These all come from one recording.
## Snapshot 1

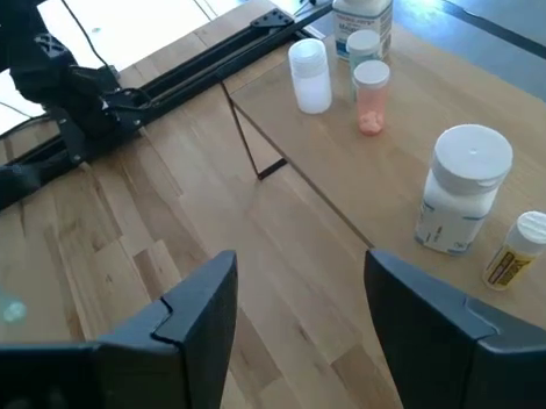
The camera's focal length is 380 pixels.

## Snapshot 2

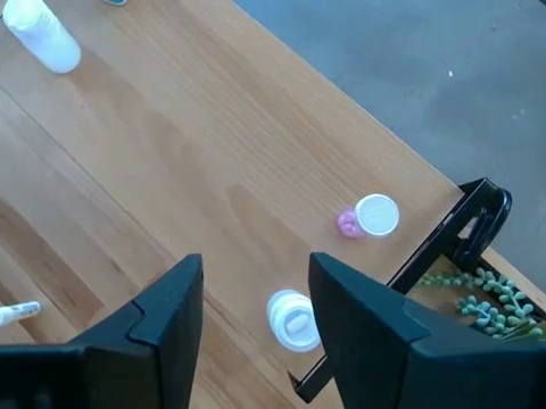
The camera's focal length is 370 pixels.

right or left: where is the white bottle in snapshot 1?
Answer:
Right.
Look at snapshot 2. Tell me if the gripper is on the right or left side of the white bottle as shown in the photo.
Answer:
Right.
